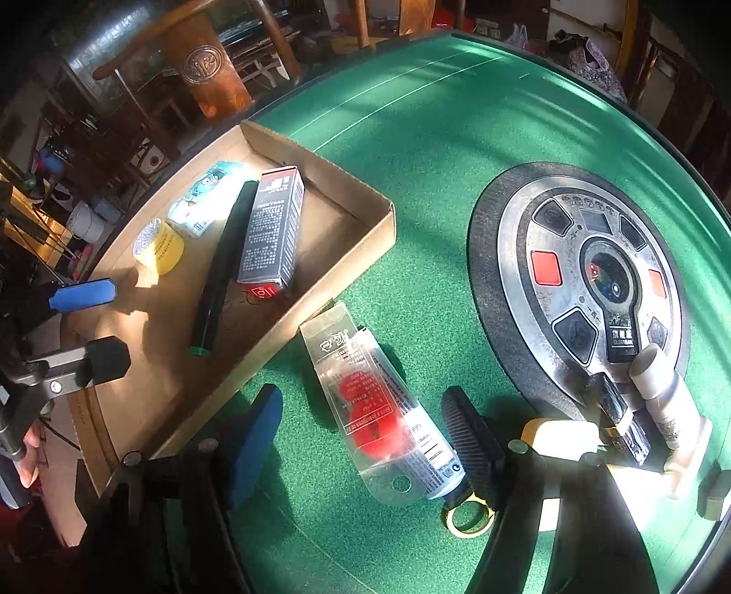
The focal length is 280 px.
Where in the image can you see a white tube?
(667, 398)

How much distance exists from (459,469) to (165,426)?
19.4cm

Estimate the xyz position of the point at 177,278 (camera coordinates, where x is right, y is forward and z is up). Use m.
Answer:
(-0.152, 0.195, 0.030)

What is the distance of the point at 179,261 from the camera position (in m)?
0.201

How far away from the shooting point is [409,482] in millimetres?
113

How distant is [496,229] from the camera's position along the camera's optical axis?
16.8 cm

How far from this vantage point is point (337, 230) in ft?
0.606

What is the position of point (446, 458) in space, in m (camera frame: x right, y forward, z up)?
(0.039, 0.111, -0.065)

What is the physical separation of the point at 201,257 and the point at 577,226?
0.295 meters

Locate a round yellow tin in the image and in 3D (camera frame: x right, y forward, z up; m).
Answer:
(160, 247), at (-0.160, 0.176, 0.054)

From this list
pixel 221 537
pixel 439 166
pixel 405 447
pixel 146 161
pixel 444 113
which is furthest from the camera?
pixel 146 161

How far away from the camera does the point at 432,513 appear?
0.121m

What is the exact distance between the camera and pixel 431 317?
158mm

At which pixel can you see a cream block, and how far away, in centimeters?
[558, 439], 10.3 centimeters

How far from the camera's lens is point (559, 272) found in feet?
0.494

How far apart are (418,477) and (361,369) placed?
58mm

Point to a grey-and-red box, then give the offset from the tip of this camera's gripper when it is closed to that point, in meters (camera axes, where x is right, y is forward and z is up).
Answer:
(270, 238), offset (-0.055, 0.025, 0.081)

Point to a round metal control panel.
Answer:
(580, 274)

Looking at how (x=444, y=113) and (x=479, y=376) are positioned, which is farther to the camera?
(x=444, y=113)

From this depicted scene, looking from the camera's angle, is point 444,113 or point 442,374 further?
point 444,113

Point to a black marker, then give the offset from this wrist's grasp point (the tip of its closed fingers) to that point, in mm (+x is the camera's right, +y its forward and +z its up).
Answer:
[224, 265], offset (-95, 44, 70)

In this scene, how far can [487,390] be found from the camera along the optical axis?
0.139 m

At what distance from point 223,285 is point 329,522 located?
164 mm
